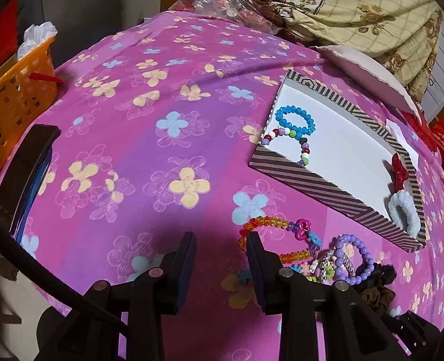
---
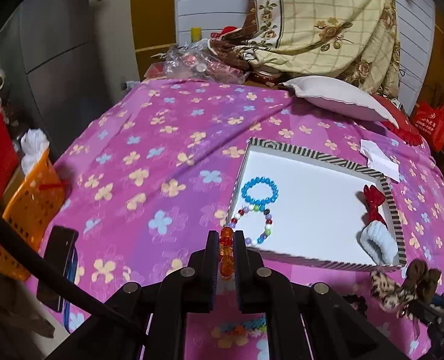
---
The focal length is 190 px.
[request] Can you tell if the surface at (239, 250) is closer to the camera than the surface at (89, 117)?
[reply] yes
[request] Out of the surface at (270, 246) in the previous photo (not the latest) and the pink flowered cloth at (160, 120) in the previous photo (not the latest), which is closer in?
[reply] surface at (270, 246) in the previous photo (not the latest)
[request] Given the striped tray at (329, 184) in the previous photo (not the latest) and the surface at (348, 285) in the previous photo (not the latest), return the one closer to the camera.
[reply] surface at (348, 285) in the previous photo (not the latest)
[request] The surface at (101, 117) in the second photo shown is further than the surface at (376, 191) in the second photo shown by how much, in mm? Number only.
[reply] 235
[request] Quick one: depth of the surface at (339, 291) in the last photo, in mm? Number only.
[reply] 197
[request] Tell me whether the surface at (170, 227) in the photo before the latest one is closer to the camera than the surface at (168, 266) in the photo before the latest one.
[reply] no
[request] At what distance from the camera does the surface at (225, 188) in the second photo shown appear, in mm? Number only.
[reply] 329
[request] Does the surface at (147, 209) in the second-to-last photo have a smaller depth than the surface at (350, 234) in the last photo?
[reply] yes
